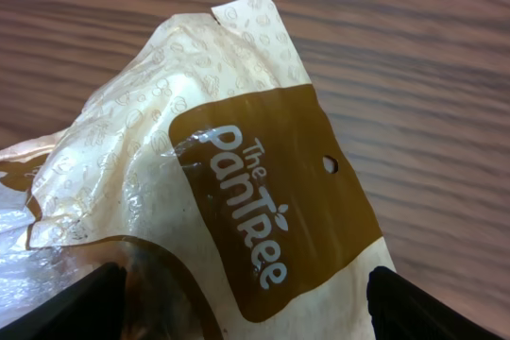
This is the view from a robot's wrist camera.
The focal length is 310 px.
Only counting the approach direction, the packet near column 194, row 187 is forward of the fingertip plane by 14 mm.
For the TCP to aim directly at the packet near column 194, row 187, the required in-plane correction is 19 mm to the left and 25 mm up.
